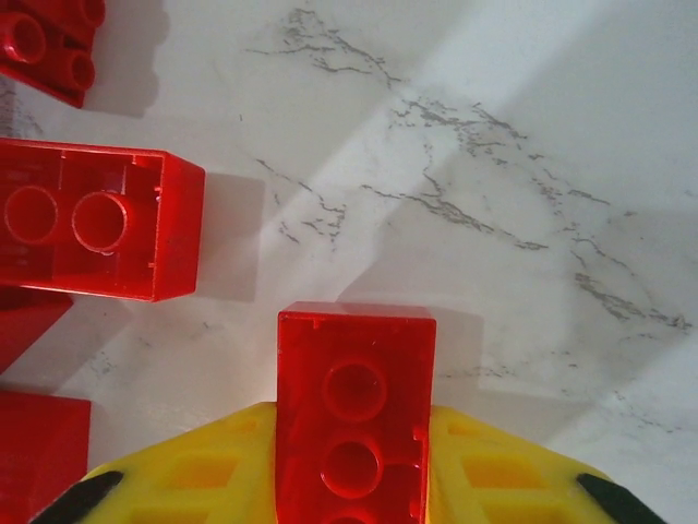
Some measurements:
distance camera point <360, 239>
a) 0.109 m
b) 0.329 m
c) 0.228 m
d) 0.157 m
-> a)
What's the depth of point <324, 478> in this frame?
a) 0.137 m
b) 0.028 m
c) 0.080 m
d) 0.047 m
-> c)
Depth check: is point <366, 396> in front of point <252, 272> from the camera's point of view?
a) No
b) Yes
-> b)
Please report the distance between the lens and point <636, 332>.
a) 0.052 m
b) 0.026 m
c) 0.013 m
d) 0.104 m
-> d)
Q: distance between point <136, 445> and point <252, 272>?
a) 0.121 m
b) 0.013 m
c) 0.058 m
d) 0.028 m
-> c)
